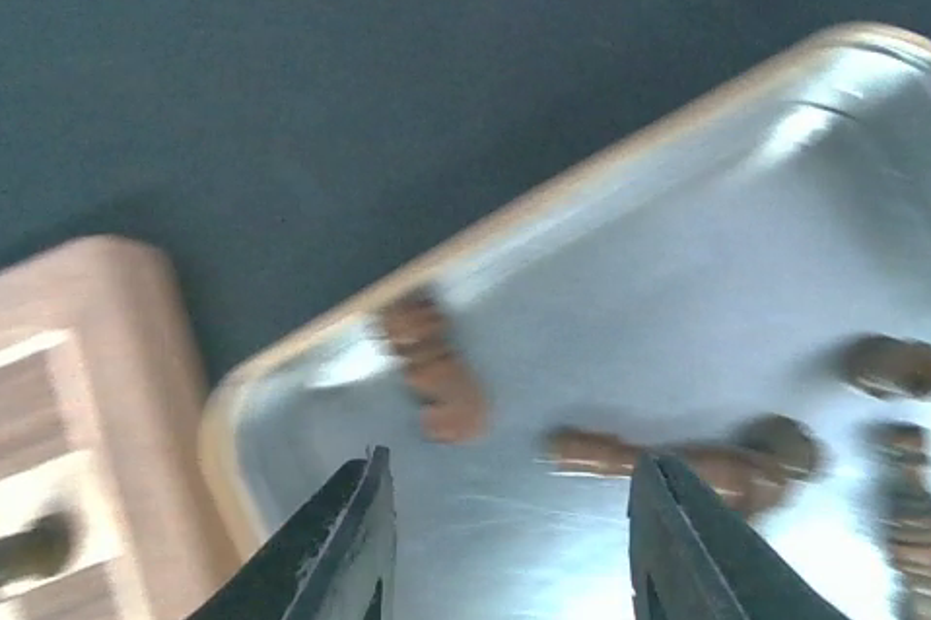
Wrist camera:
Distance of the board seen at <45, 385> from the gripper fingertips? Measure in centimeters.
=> 17
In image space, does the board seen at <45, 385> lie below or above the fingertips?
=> above
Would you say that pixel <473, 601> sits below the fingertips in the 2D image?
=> yes
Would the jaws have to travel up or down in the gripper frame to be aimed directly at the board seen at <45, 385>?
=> down
